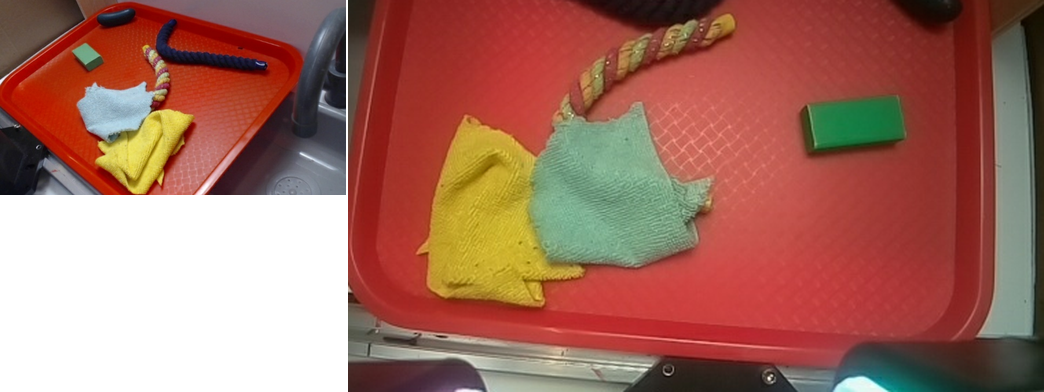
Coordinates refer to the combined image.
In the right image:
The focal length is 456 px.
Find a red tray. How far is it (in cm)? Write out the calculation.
Location: (893, 267)
Edges: (359, 99), (992, 149)
Apparent span = sqrt((992 - 359)^2 + (149 - 99)^2) = 635 px
Real span: about 41.0 cm
Depth = focal length * real span / apparent span = 456 * 41.0 / 635 = 29.4 cm
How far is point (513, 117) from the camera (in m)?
0.30
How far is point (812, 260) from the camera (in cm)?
28.6
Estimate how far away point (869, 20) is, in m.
0.30
